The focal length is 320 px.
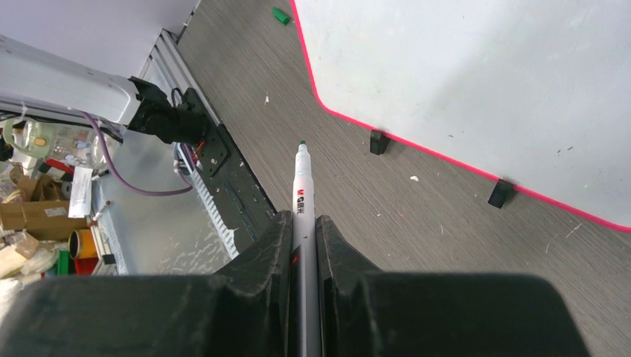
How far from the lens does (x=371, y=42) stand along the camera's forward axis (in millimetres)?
295

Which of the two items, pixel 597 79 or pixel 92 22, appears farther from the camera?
pixel 92 22

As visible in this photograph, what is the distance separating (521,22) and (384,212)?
0.241 metres

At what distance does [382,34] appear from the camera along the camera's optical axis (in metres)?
0.281

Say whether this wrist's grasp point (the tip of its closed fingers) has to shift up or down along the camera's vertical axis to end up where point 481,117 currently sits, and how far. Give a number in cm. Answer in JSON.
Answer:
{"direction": "up", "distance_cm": 7.3}

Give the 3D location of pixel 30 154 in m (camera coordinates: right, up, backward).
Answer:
(-0.672, 0.068, -0.760)

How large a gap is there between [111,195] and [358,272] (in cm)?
94.8

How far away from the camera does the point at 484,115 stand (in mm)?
264

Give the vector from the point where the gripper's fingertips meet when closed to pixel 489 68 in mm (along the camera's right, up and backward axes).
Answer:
(134, 102, -86)

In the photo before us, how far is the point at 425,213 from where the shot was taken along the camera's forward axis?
14.32 inches

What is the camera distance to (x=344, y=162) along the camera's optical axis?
43.3 centimetres

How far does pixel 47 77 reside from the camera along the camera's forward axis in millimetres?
399

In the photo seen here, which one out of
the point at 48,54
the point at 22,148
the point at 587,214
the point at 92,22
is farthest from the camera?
the point at 22,148

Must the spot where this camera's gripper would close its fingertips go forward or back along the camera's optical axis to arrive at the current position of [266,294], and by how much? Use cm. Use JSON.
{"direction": "back", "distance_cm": 8.7}

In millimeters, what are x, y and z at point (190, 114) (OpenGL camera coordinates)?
(-222, 125, -586)

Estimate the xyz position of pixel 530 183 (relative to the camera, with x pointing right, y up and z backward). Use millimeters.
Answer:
(190, -1, -276)

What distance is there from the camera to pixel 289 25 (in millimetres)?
508

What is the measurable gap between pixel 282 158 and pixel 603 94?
0.380m

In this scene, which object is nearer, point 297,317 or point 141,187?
point 297,317

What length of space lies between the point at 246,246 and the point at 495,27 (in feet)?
1.459

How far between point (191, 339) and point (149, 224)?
2.580 ft

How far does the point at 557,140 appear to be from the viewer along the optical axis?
0.235 meters

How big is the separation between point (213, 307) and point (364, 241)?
382mm

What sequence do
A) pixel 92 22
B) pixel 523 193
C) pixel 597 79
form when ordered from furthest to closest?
1. pixel 92 22
2. pixel 523 193
3. pixel 597 79

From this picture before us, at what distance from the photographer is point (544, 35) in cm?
19.7

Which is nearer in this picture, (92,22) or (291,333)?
(291,333)

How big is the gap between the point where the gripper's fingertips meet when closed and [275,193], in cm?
36.0
